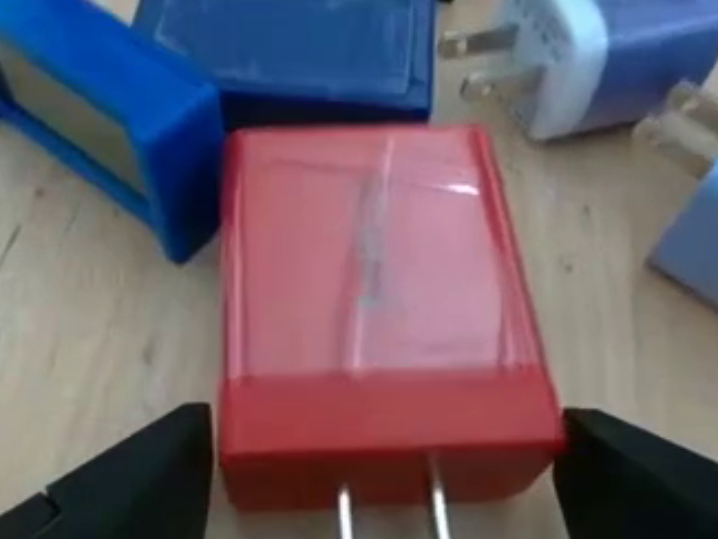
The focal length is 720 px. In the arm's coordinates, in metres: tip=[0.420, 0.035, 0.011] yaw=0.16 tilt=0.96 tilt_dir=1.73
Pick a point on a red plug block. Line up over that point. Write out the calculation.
Red plug block: at (387, 316)
Going straight down, the gripper lands at: (380, 431)
Error right in the picture ~ 0.000 m
Error up in the picture ~ 0.009 m
Picture right, in the arm's axes = (cos(yaw), sin(yaw)) = (cos(0.16), sin(0.16)) = (0.987, 0.159)
Picture up, in the arm's axes = (-sin(yaw), cos(yaw)) = (-0.159, 0.987)
Move = error right * picture right + error up * picture up = 0.000 * (0.987, 0.159) + 0.009 * (-0.159, 0.987) = (-0.001, 0.009) m
New position = tip + move = (0.420, 0.035) + (-0.001, 0.009) = (0.419, 0.044) m
Distance to move = sqrt((-0.001)**2 + 0.009**2) = 0.009 m
Lined up before moving (within 0.02 m)? 0.009 < 0.02, so yes
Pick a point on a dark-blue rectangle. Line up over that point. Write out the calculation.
Dark-blue rectangle: at (290, 40)
Going straight down, the gripper lands at: (380, 431)
Error right in the picture ~ -0.015 m
Error up in the picture ~ 0.076 m
Picture right, in the arm's axes = (cos(yaw), sin(yaw)) = (cos(0.16), sin(0.16)) = (0.987, 0.159)
Picture up, in the arm's axes = (-sin(yaw), cos(yaw)) = (-0.159, 0.987)
Move = error right * picture right + error up * picture up = -0.015 * (0.987, 0.159) + 0.076 * (-0.159, 0.987) = (-0.027, 0.073) m
New position = tip + move = (0.420, 0.035) + (-0.027, 0.073) = (0.393, 0.108) m
Distance to move = sqrt((-0.027)**2 + 0.073**2) = 0.078 m
Lined up before moving (within 0.02 m)? 0.078 >= 0.02, so no
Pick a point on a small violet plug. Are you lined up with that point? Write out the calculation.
Small violet plug: at (597, 40)
Going straight down, the gripper lands at: (380, 431)
Error right in the picture ~ 0.041 m
Error up in the picture ~ 0.065 m
Picture right, in the arm's axes = (cos(yaw), sin(yaw)) = (cos(0.16), sin(0.16)) = (0.987, 0.159)
Picture up, in the arm's axes = (-sin(yaw), cos(yaw)) = (-0.159, 0.987)
Move = error right * picture right + error up * picture up = 0.041 * (0.987, 0.159) + 0.065 * (-0.159, 0.987) = (0.030, 0.071) m
New position = tip + move = (0.420, 0.035) + (0.030, 0.071) = (0.450, 0.106) m
Distance to move = sqrt(0.030**2 + 0.071**2) = 0.077 m
Lined up (within 0.02 m)? 0.077 >= 0.02, so no
